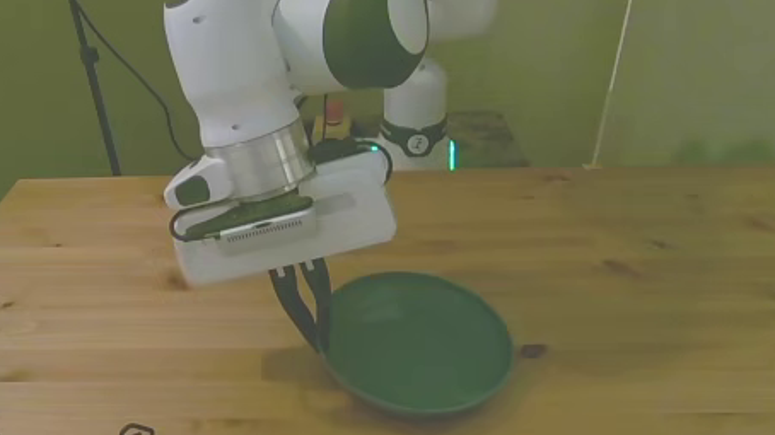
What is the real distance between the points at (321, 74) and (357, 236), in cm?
14.2
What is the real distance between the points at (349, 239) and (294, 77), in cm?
14.8
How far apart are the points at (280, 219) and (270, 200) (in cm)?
2.8
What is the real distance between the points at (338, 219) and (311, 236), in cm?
2.9
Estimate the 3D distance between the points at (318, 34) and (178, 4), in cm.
11.1
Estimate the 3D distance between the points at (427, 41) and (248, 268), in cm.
25.0
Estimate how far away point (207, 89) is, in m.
0.516
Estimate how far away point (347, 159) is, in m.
0.569
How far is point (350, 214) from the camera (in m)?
0.573
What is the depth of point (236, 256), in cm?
59.5
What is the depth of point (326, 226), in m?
0.578
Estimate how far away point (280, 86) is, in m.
0.538
